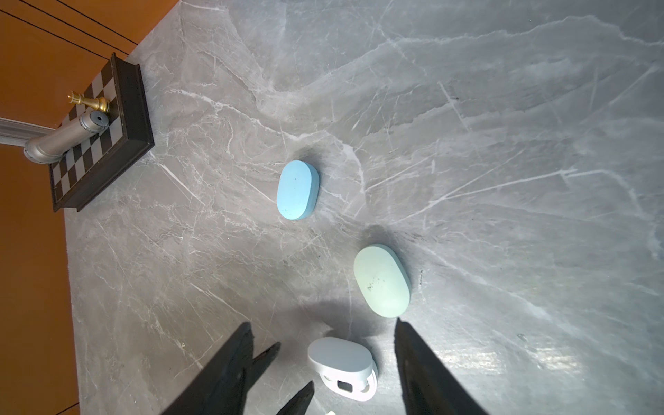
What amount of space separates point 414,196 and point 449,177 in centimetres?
3.2

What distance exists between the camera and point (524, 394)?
0.585 feet

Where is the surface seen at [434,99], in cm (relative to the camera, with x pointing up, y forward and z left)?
(8.7, 21.0, -9.9)

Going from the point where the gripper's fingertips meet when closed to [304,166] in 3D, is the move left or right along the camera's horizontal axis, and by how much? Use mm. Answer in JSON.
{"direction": "left", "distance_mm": 21}

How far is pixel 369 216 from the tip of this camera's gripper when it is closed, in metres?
0.150

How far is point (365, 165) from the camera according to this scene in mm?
237

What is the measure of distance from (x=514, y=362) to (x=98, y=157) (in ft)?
2.055

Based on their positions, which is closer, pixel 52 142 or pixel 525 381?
pixel 525 381

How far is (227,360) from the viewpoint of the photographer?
74 millimetres

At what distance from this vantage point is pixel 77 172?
1.471 feet

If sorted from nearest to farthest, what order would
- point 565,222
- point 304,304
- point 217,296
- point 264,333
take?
point 565,222, point 304,304, point 264,333, point 217,296

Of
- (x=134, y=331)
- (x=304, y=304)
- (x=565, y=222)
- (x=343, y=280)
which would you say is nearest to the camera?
(x=565, y=222)

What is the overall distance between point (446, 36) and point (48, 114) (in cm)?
87.8

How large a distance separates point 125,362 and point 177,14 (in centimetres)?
58.0

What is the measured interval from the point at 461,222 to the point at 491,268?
4.0 cm

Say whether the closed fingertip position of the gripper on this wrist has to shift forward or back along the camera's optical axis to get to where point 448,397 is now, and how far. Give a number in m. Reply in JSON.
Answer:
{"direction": "back", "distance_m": 0.034}

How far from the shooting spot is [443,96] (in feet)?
0.680

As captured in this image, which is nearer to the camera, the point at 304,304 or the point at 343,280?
the point at 343,280

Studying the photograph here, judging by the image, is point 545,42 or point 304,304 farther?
point 304,304

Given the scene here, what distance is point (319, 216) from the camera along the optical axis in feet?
0.849

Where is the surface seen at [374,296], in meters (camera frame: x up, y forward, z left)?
(-0.077, 0.203, -0.044)

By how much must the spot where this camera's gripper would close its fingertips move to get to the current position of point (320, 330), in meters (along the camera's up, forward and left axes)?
(-0.080, 0.160, 0.006)

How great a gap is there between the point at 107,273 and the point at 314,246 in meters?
0.476

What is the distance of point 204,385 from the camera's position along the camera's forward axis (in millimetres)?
65

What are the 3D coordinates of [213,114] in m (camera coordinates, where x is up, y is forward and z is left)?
(0.120, 0.339, 0.162)

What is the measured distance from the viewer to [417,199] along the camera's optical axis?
214mm

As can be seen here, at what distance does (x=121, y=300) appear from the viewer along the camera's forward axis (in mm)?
439
